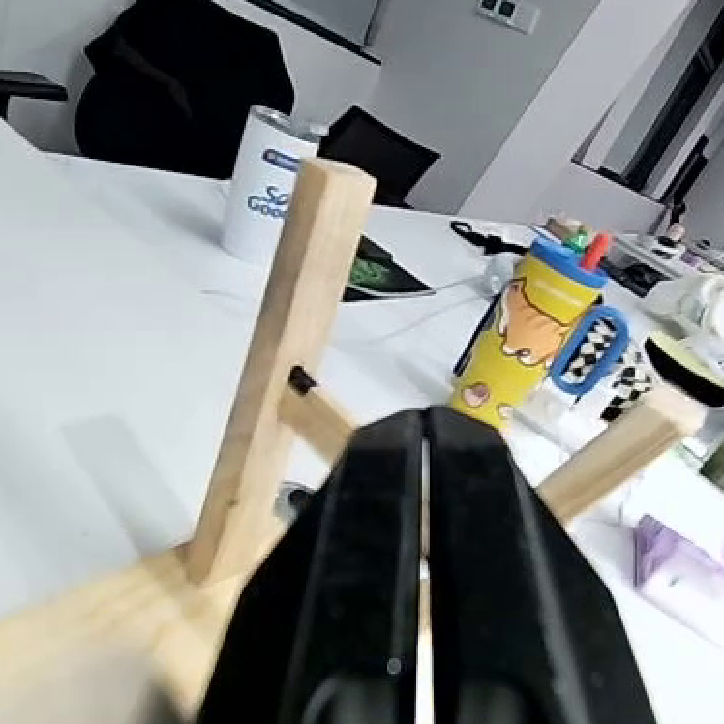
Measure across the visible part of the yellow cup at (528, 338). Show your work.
Actual span ≈ 13.0 cm
Endpoints: (489, 317), (601, 377)
Span in the image = √((601 − 489)² + (377 − 317)²) = 127 px
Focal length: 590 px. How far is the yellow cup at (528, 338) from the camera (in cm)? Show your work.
Distance = focal length × actual span ÷ span in the image = 590 × 13.0 ÷ 127 = 60.4 cm
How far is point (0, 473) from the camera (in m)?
0.329
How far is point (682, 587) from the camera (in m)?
0.509
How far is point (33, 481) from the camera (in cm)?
33.6
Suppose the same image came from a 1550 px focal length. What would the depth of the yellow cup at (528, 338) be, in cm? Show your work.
Distance = focal length × actual span ÷ span in the image = 1550 × 13.0 ÷ 127 = 158.7 cm
